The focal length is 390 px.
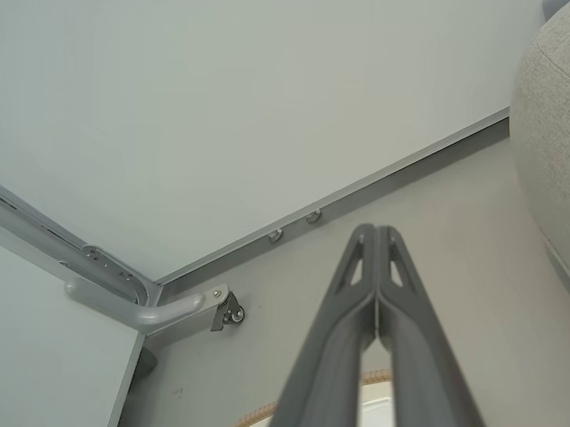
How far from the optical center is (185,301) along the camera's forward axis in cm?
79.7

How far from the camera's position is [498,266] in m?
0.521

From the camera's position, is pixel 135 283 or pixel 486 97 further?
pixel 135 283

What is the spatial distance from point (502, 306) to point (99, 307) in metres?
0.694

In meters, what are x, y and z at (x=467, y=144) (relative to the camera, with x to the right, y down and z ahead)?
(0.364, -0.140, 0.720)

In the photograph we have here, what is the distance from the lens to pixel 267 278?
2.742 feet

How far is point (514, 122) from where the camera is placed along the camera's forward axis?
342 mm

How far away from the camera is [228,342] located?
0.783 m

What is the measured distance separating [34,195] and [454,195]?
0.762m

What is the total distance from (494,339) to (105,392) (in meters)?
0.646

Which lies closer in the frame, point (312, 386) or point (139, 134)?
point (312, 386)

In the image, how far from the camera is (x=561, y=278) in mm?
452

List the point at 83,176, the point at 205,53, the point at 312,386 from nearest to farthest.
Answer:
1. the point at 312,386
2. the point at 205,53
3. the point at 83,176

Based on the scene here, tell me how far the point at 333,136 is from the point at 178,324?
55.8cm

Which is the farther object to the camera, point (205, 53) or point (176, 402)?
point (176, 402)

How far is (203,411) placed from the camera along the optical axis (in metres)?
0.712

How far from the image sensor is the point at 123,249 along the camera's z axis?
87.1 centimetres

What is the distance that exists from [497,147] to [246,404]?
0.637 meters

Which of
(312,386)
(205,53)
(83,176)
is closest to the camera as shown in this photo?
(312,386)

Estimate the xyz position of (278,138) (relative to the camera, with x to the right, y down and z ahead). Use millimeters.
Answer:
(-10, -130, 676)

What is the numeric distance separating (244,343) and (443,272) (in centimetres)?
39.7

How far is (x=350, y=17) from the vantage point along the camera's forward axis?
0.536 metres

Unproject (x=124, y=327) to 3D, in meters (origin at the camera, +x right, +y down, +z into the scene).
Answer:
(-0.300, 0.218, 0.807)
